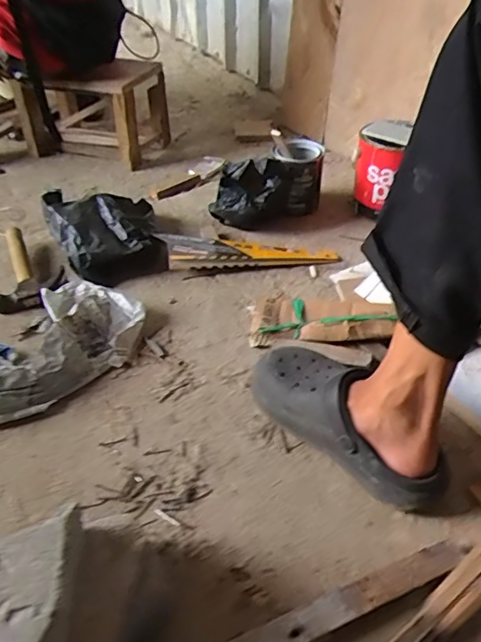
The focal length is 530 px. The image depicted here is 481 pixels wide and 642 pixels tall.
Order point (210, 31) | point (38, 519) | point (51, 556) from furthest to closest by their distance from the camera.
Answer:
point (210, 31)
point (38, 519)
point (51, 556)

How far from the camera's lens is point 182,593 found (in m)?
0.537

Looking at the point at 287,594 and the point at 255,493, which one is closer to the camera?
the point at 287,594

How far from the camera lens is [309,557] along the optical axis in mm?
563

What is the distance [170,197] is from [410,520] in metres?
0.848

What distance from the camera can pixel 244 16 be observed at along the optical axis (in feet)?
6.260

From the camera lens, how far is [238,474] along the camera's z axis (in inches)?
25.25

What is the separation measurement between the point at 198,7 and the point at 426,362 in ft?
6.905

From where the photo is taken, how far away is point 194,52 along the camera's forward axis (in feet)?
7.256

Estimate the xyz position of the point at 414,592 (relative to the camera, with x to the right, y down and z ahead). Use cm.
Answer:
(17.1, 26.6, 51.8)

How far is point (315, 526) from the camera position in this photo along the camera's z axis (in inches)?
23.25

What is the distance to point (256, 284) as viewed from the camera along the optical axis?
925 mm

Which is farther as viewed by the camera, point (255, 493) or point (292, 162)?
point (292, 162)

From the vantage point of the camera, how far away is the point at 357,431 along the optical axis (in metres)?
0.595

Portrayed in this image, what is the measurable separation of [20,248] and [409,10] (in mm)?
875

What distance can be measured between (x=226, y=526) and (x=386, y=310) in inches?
15.45

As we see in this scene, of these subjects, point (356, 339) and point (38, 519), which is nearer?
point (38, 519)

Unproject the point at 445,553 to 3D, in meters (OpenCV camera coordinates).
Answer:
(0.210, 0.238, 0.537)

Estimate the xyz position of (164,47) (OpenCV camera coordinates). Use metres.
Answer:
(-0.305, -1.098, 2.105)

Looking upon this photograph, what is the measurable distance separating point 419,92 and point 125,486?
938 mm

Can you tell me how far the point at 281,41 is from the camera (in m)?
1.736

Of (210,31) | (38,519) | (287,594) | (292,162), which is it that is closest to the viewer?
(287,594)

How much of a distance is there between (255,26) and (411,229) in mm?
1737
